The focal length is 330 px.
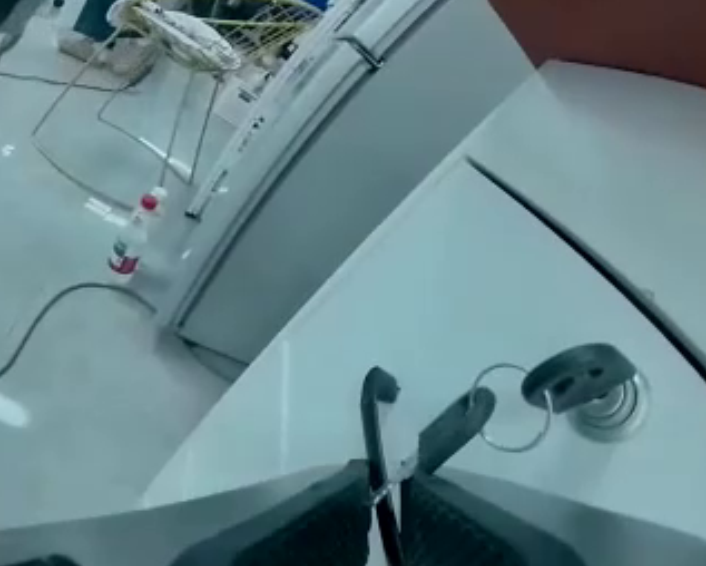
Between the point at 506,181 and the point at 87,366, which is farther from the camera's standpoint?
the point at 87,366

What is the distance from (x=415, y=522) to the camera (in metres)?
0.08

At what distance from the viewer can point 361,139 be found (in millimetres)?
512

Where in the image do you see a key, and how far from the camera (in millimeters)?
[591,384], 77 millimeters

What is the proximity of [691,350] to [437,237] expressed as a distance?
4.46 inches

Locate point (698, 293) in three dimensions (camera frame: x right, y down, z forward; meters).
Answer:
(0.083, 0.002, 0.058)

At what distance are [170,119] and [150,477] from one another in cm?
152.9

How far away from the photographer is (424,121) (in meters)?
0.50

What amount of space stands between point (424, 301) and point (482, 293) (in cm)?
2.7

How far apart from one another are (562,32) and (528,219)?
100 millimetres

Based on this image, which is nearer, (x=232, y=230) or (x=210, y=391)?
(x=232, y=230)

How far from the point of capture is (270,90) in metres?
0.89

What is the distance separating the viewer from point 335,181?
21.72 inches

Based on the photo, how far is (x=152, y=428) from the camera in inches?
21.70

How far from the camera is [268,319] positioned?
2.380 ft

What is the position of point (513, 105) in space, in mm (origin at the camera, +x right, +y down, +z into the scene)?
(88, -100, 164)

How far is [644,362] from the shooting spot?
7.8 cm

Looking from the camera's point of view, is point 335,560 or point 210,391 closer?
point 335,560
